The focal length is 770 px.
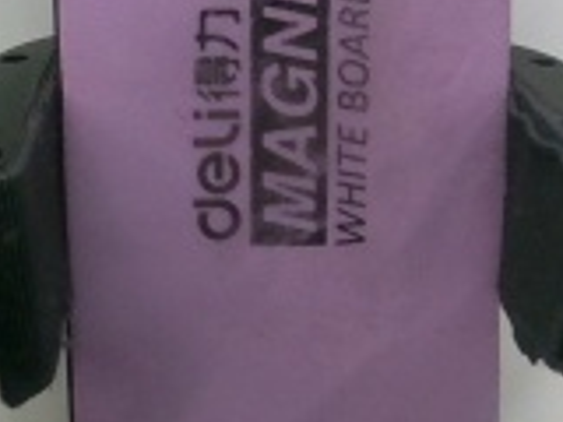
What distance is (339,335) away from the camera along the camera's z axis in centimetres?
10.4

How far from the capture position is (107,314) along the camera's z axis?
3.96 inches

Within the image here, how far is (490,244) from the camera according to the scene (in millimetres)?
105

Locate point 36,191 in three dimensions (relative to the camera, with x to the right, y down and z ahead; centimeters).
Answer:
(-2.7, -0.2, 8.3)

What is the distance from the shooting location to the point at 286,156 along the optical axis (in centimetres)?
10.0

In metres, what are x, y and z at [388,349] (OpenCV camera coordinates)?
(0.014, 0.019, 0.105)

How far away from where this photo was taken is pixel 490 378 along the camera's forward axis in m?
0.11

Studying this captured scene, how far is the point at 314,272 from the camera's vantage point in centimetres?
10.2

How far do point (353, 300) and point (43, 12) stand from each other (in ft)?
0.33

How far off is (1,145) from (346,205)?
1.75 inches

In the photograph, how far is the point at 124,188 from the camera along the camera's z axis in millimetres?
98

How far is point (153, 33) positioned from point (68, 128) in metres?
0.02

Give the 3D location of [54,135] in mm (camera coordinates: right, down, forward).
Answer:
(-29, -10, 94)

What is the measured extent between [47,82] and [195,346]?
40mm

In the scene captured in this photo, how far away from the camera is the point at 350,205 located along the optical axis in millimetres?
102

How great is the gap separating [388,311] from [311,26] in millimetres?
39

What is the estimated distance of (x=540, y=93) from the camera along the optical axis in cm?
9.9
